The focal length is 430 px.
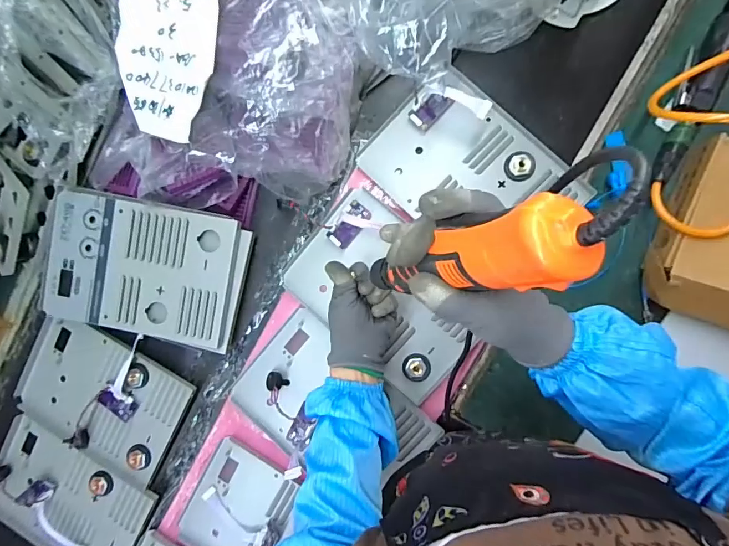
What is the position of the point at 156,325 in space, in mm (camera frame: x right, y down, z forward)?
(-295, 74, 584)

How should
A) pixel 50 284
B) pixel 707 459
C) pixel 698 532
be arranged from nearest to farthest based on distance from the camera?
1. pixel 698 532
2. pixel 707 459
3. pixel 50 284

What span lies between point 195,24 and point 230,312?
35.5 centimetres

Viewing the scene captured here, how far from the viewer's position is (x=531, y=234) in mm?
216

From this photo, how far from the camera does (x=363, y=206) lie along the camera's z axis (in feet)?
1.98

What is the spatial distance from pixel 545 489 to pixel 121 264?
571mm

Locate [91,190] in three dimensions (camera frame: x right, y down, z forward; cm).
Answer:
(-38.8, -11.7, 59.0)

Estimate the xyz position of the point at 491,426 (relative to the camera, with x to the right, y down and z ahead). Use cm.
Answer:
(17.7, 21.8, 61.2)

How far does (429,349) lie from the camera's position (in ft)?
1.97

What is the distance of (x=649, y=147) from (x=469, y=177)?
226mm

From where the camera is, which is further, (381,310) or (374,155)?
(374,155)

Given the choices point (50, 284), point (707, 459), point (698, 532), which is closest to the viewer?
point (698, 532)

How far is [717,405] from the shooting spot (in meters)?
0.34

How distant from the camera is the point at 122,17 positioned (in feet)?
1.68

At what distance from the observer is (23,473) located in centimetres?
62.0

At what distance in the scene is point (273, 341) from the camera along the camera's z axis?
2.035ft

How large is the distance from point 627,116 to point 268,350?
1.911ft

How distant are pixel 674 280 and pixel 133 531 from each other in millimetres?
826

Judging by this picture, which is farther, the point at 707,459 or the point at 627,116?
the point at 627,116

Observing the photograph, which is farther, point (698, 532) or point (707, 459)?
point (707, 459)

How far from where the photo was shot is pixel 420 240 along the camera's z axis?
0.31 metres

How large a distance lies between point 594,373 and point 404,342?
0.988ft

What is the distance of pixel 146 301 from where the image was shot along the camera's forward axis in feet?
1.91
